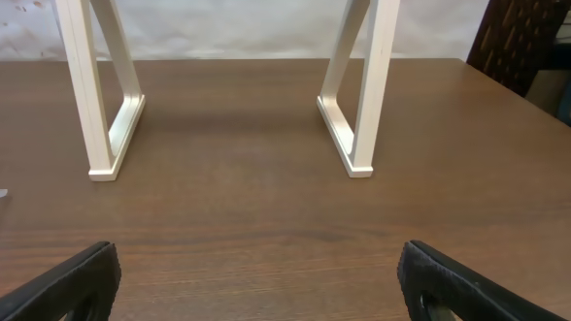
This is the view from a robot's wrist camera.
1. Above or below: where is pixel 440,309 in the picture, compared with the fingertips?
Pixel 440,309 appears below the fingertips in the picture.
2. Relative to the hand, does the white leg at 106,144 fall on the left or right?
Pretty sure it's left.
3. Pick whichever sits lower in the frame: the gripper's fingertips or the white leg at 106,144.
The gripper's fingertips are lower in the frame.
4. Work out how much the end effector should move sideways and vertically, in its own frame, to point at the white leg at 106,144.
Move 161 mm to the left and 78 mm down.
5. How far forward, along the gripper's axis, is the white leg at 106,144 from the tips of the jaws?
Looks like 213 mm.
